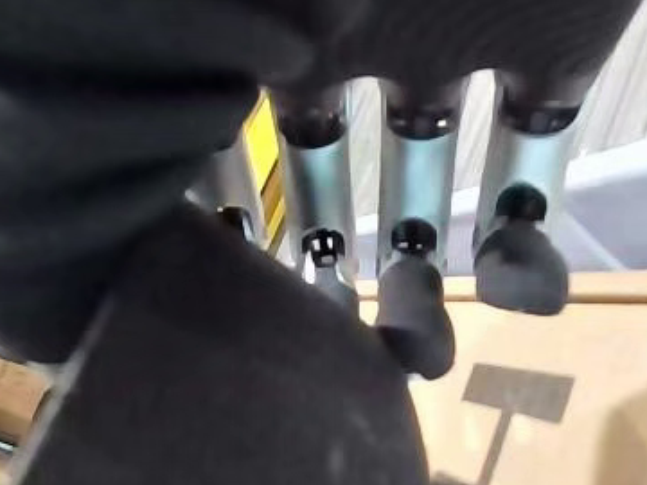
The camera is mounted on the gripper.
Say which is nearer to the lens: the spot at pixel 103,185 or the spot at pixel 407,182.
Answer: the spot at pixel 103,185
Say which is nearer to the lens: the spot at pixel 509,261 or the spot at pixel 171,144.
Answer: the spot at pixel 171,144
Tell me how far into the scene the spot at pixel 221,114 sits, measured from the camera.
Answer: ~6.7 centimeters
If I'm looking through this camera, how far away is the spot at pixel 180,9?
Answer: ~5.6 centimeters
